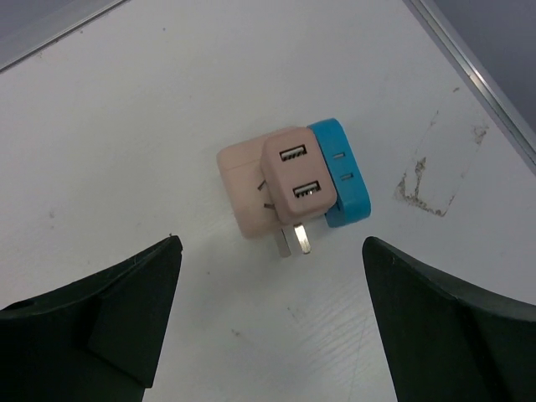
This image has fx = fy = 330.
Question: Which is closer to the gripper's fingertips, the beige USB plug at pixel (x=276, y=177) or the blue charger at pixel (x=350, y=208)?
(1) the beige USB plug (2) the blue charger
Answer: 1

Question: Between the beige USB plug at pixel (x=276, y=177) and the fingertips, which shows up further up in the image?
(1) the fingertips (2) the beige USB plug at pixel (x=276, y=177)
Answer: 2

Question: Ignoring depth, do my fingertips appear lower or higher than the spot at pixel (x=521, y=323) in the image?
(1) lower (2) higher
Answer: 2

